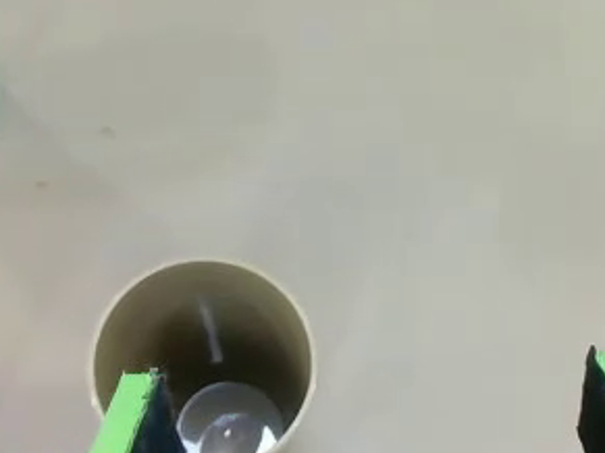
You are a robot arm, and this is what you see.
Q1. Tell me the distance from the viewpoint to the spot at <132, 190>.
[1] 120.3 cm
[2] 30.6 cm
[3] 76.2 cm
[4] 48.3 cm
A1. 4

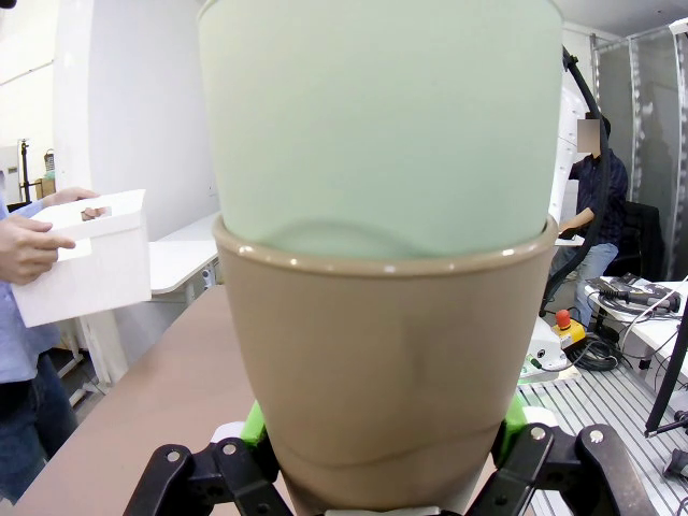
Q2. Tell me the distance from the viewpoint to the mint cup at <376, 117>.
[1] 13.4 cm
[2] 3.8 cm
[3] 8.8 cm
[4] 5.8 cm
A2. 4

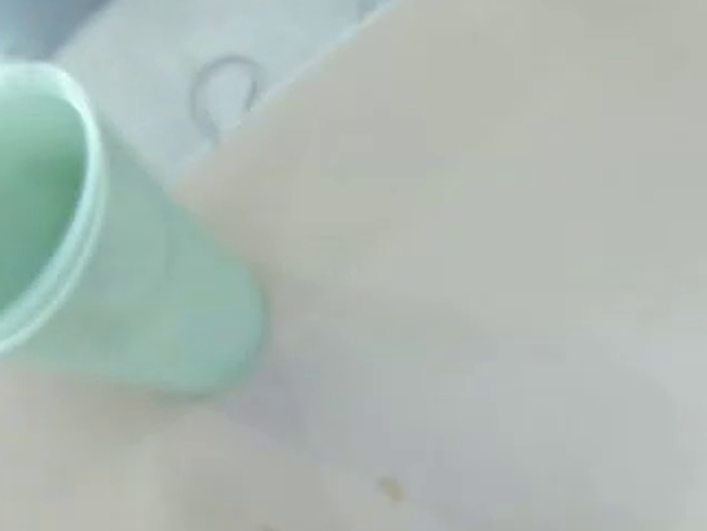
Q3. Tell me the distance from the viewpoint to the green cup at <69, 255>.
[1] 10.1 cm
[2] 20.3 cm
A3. 2

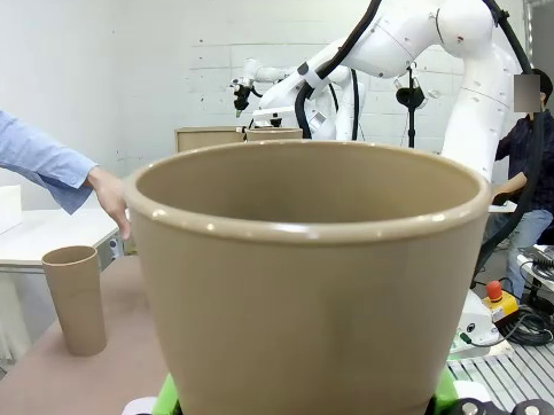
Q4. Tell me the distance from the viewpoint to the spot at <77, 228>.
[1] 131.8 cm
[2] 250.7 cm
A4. 1

